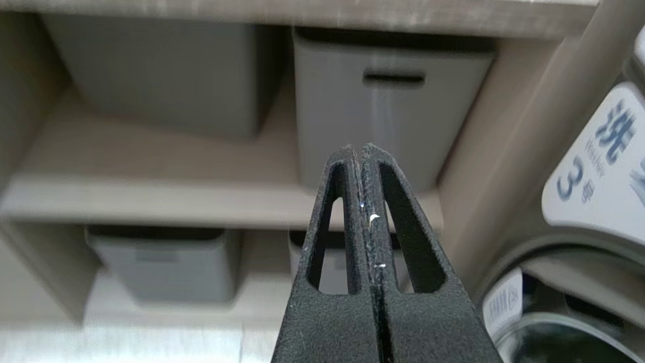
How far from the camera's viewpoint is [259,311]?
41.69 inches

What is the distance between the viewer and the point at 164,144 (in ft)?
2.67

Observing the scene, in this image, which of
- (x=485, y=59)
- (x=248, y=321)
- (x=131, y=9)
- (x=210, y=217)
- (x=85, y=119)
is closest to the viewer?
(x=131, y=9)

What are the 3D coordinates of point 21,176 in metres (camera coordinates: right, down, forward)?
(-0.517, -0.009, 0.741)

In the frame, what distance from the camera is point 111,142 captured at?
2.649ft

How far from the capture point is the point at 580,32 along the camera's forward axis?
1.321 ft

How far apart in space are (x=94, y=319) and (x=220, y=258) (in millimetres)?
410

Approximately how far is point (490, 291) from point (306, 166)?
0.33m

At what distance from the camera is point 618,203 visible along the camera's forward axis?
34.1 centimetres

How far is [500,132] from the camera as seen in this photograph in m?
0.54

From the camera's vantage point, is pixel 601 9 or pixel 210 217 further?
pixel 210 217

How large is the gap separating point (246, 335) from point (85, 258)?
16.20 inches

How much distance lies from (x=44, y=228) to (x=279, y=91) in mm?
528

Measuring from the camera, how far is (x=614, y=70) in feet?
1.17

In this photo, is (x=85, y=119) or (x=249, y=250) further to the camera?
(x=249, y=250)

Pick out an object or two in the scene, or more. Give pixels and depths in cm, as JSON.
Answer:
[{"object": "grey tubs", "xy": [388, 104], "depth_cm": 59.1}]

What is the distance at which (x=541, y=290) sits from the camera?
1.499 feet

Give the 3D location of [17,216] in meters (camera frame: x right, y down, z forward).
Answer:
(-0.497, 0.056, 0.706)
